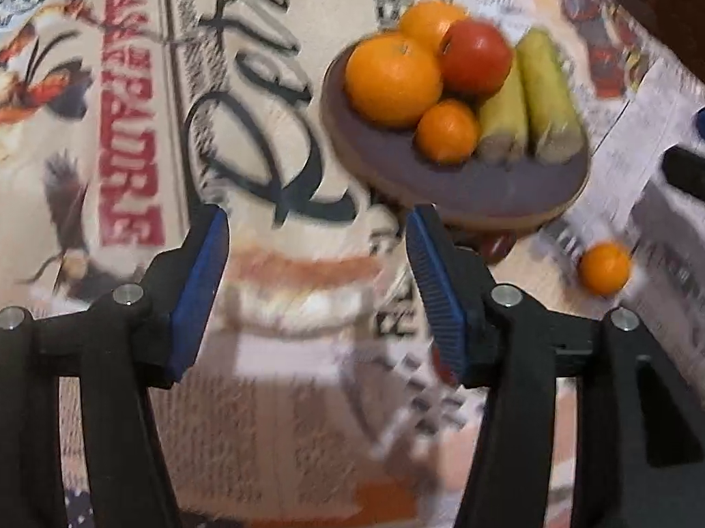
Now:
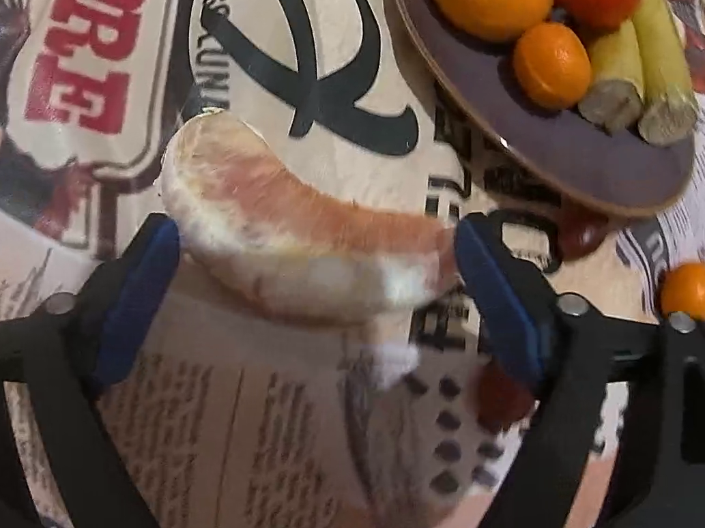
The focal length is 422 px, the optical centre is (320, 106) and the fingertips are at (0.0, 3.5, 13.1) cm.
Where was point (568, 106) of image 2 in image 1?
[468, 158]
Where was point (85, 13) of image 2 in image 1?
[121, 170]
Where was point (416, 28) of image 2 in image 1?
[344, 136]
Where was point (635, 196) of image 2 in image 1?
[535, 210]
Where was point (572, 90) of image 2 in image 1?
[462, 151]
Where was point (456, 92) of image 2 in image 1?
[377, 175]
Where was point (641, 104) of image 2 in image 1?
[526, 141]
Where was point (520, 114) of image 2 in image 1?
[430, 174]
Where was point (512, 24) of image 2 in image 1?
[413, 111]
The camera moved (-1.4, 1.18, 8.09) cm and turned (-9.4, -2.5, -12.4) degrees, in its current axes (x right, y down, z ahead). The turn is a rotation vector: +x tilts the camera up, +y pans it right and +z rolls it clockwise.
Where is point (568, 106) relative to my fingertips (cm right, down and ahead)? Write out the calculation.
In image 1: (468, 158)
Lens distortion: too large to triangulate
Depth by eye ≈ 15.8 cm
Right of the camera ≈ 10.6 cm
Down from the camera ≈ 0.0 cm
Offset = (right, down, depth) − fingertips = (10.6, 0.0, 15.8) − (0.0, 3.5, 13.1) = (10.6, -3.5, 2.7) cm
Is that point where the fingertips would close? no
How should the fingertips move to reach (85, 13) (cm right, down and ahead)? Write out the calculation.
In image 1: (121, 170)
Lens distortion: too large to triangulate
Depth by eye ≈ 14.0 cm
Right of the camera ≈ -9.0 cm
Down from the camera ≈ -3.5 cm
Offset = (right, down, depth) − fingertips = (-9.0, -3.5, 14.0) − (0.0, 3.5, 13.1) = (-9.0, -7.0, 0.9) cm
Is that point where the fingertips would close? no
